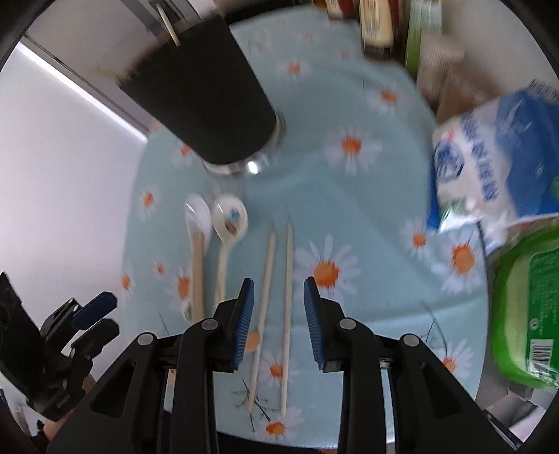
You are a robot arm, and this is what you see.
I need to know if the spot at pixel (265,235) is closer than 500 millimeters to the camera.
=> Yes
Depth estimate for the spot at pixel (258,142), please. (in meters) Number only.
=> 0.184
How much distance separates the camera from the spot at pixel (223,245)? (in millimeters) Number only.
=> 218
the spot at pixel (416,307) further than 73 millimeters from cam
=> Yes
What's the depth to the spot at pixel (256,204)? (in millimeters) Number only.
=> 226
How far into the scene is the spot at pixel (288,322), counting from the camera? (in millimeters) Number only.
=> 184
